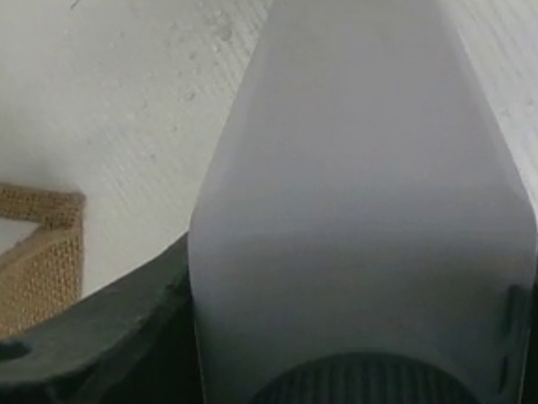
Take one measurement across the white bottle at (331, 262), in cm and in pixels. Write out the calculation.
True size ≈ 4.6 cm
Opposite edges: (189, 262), (535, 262)
Apparent size = 535 - 189 = 346 px
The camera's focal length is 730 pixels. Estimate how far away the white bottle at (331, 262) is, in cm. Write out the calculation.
Depth = focal length * true size / apparent size = 730 * 4.6 / 346 = 9.7 cm
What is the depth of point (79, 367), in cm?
6.7
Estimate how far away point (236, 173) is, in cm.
9.7
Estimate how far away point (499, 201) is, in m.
0.10
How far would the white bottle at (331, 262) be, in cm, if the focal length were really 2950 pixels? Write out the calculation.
Depth = focal length * true size / apparent size = 2950 * 4.6 / 346 = 39.2 cm
